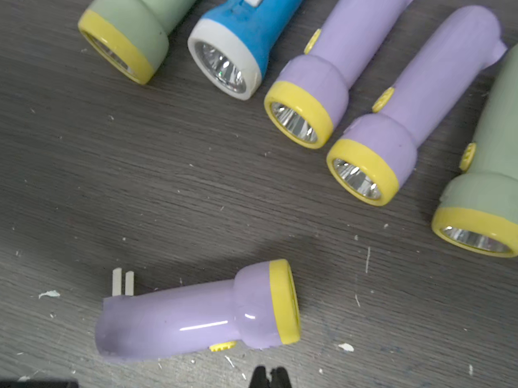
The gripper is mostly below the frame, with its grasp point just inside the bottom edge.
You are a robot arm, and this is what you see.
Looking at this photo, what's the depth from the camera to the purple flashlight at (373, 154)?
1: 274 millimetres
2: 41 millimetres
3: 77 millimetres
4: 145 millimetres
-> 4
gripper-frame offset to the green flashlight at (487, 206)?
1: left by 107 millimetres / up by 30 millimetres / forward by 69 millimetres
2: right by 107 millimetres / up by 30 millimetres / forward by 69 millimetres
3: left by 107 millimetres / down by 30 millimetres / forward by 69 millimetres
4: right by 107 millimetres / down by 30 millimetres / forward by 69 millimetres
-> 2
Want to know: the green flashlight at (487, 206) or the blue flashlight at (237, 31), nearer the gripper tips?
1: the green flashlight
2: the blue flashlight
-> 1
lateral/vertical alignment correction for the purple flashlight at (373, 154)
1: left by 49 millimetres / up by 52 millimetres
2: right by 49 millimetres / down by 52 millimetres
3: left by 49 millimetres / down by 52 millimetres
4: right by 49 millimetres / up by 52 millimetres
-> 4
